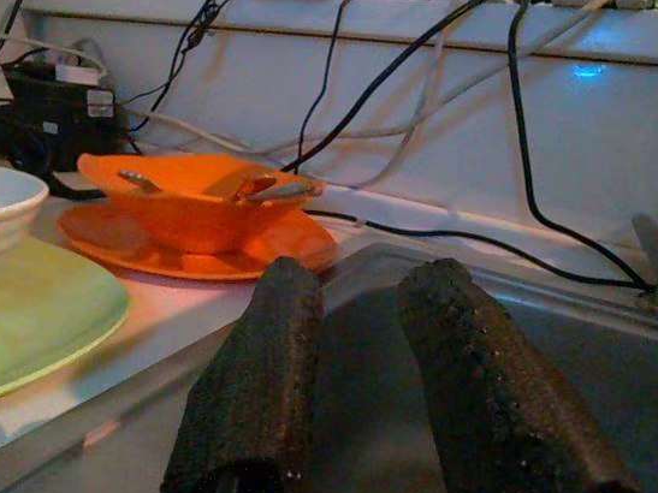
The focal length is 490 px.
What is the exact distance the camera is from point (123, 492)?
164 millimetres

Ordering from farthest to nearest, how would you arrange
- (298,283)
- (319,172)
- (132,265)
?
1. (319,172)
2. (132,265)
3. (298,283)

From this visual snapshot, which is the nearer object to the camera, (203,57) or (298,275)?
(298,275)

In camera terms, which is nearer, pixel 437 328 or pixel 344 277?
pixel 437 328

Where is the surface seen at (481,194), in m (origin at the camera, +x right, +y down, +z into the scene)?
(0.152, -0.052, 0.478)

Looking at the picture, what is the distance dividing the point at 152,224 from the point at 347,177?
24.7 cm

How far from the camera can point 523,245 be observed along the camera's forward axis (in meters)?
0.464

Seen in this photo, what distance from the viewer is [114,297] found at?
27.8 centimetres

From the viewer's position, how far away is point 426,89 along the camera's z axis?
1.520 ft

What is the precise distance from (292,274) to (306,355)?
0.023 meters

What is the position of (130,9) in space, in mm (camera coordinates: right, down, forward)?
(-257, -307, 616)

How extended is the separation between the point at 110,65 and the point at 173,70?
12.6 centimetres

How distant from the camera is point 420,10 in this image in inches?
17.74

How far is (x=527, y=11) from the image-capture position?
0.406 m

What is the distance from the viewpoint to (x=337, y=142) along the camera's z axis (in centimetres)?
52.6

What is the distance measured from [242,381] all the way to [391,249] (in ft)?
1.314

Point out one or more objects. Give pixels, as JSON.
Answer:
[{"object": "sink", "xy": [371, 423]}]

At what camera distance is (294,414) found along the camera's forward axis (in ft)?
0.202
